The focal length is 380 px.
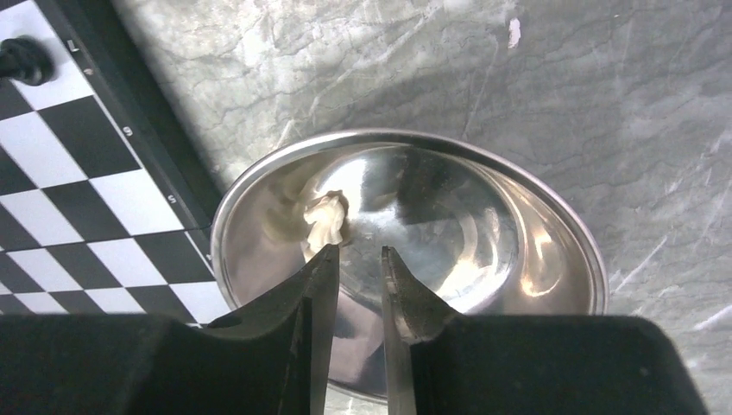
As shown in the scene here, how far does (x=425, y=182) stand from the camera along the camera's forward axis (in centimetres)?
14.6

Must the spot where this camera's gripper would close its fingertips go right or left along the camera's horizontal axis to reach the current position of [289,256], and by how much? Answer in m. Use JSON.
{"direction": "left", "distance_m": 0.032}

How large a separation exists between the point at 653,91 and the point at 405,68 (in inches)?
3.06

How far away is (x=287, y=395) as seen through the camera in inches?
2.66

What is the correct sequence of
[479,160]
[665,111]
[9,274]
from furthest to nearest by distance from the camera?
[9,274], [665,111], [479,160]

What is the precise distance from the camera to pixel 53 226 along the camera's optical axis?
0.612ft

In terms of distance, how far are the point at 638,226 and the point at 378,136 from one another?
112 millimetres

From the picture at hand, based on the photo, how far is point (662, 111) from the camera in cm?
11.8

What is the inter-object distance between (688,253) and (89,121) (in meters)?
0.240

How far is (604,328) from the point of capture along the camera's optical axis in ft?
0.106

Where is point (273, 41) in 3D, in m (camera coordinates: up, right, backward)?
(0.057, -0.035, -0.130)

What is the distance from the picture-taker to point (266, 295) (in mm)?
93

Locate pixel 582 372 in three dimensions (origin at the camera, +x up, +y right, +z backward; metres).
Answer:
(-0.013, 0.017, -0.030)

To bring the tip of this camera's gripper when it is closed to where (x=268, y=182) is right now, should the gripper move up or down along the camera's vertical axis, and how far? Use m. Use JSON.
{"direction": "up", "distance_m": 0.026}

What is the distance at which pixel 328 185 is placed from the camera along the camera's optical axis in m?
0.155

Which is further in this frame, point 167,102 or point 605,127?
point 167,102

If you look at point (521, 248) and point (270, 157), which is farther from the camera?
point (521, 248)

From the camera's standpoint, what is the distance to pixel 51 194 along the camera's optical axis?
0.568ft

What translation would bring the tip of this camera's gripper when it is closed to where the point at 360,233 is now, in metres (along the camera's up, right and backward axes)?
(0.007, 0.000, -0.018)

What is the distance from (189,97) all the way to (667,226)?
0.629 feet

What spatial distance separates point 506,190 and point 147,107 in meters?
0.140

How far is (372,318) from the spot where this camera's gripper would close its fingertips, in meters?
0.057

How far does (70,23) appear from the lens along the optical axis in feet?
0.401

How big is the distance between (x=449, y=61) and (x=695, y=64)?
0.071 metres

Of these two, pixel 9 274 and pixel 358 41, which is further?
pixel 9 274

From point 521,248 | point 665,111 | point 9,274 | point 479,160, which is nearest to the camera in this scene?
point 479,160

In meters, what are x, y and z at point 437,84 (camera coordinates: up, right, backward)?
(0.041, 0.022, -0.127)
